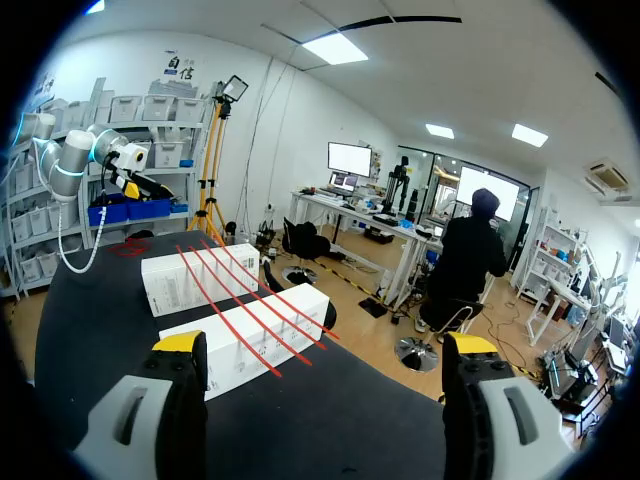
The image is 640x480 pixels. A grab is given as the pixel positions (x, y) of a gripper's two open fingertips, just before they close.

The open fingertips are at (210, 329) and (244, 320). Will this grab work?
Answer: Yes

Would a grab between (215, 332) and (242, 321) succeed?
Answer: Yes

